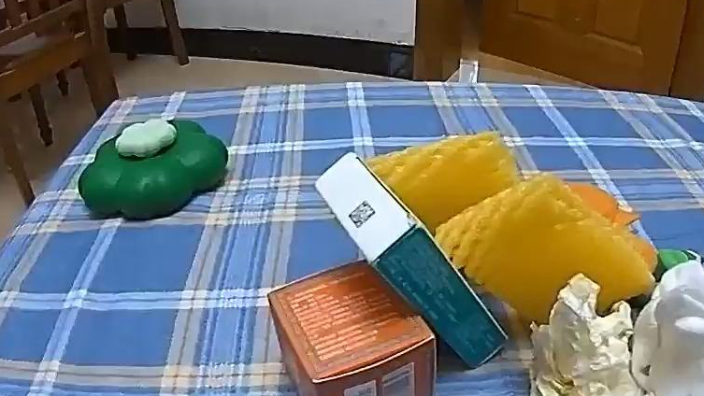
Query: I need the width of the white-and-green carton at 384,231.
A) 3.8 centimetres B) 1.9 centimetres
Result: B
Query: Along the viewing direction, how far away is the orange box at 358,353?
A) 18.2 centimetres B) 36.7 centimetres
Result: A
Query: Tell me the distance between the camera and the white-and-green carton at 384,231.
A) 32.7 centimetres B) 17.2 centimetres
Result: B
